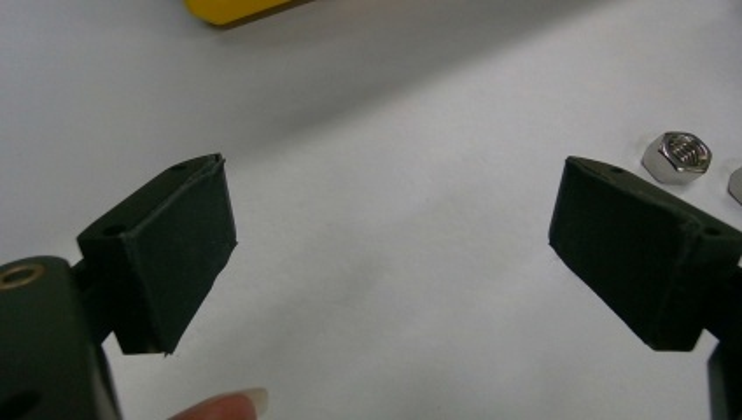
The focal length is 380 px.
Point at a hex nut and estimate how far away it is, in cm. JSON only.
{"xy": [676, 161], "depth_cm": 16.4}
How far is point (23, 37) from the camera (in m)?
0.199
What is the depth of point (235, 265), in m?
0.150
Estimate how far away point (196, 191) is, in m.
0.084
